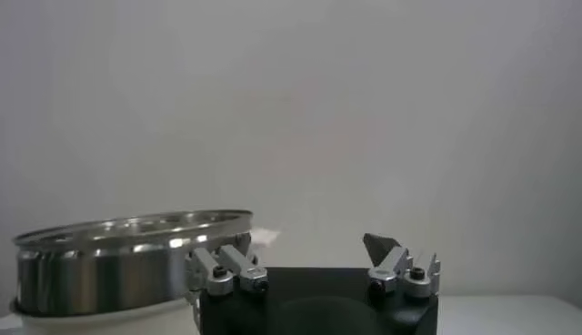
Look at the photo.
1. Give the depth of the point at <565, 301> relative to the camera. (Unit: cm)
61.0 cm.
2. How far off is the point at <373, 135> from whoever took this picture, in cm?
63.7 cm.
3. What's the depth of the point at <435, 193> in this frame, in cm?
62.6 cm.
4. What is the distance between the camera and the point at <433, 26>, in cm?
59.6 cm.
